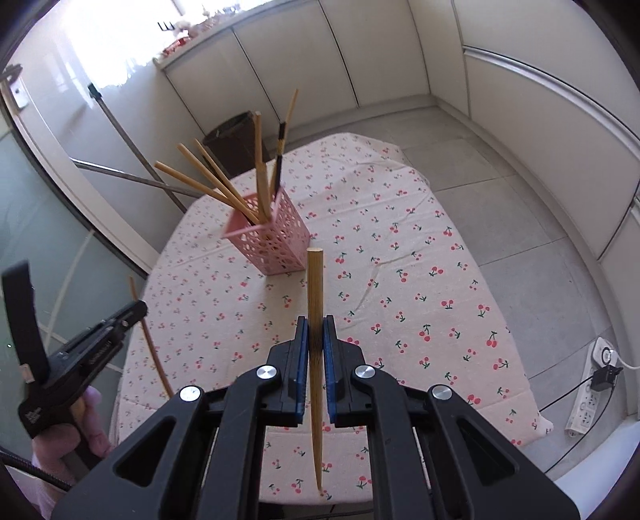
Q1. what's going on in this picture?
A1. a black gripper is holding a wooden stick upright over a table with a cherry-print cloth, where a pink basket holds more sticks, while a hand holds another gripper on the left.

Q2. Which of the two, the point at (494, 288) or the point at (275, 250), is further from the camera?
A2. The point at (494, 288).

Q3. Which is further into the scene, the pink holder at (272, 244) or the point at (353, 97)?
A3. The point at (353, 97).

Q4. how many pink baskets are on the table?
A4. just one

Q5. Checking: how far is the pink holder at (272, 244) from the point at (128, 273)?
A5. 45.5cm.

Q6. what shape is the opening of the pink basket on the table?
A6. it looks roughly square.

